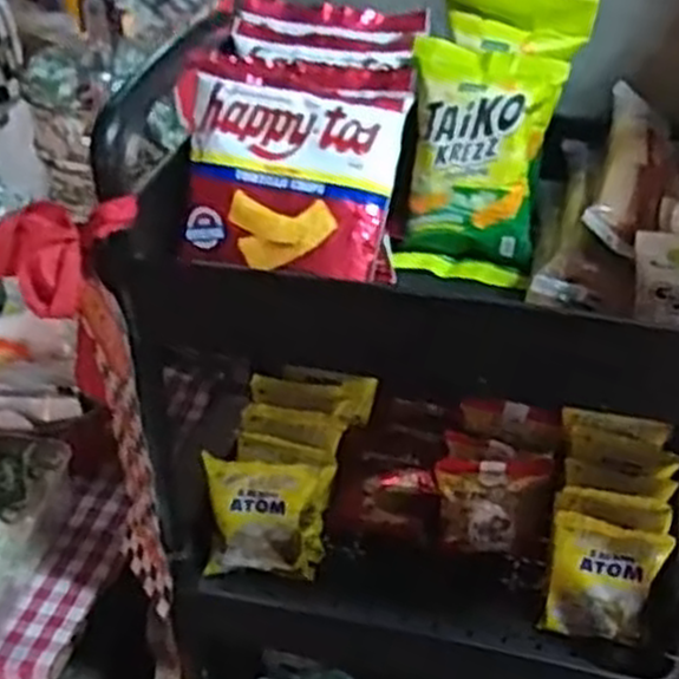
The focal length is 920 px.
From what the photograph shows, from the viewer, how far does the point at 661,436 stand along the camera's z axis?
0.814m

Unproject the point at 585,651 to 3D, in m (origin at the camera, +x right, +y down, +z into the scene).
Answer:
(0.202, 0.257, 0.719)

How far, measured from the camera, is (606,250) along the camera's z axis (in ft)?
1.872

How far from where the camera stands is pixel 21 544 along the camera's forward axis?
74.5 centimetres

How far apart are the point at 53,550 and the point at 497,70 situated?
1.774ft

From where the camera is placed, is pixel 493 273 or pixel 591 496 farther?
pixel 591 496

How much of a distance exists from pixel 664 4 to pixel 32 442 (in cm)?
63.0

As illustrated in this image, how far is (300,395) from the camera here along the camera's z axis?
0.849 meters

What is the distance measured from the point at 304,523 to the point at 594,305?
14.39 inches

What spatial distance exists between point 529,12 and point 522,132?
3.58 inches

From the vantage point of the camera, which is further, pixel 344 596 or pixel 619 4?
pixel 344 596

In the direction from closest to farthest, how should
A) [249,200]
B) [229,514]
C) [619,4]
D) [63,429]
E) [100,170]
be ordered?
1. [100,170]
2. [249,200]
3. [619,4]
4. [229,514]
5. [63,429]

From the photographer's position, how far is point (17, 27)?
2.297 metres

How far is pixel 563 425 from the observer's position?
823 mm

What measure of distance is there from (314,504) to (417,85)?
0.365 metres

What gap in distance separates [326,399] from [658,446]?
0.305 metres

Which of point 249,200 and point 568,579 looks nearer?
point 249,200

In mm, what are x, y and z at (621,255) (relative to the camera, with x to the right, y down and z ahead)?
(170, -49, 549)

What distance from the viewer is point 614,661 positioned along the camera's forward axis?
71.1 cm

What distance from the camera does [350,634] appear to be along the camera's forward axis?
0.984 meters

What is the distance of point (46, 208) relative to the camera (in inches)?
22.64

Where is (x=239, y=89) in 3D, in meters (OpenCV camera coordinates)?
(-0.063, -0.158, 0.617)

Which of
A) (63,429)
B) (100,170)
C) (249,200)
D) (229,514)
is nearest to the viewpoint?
(100,170)
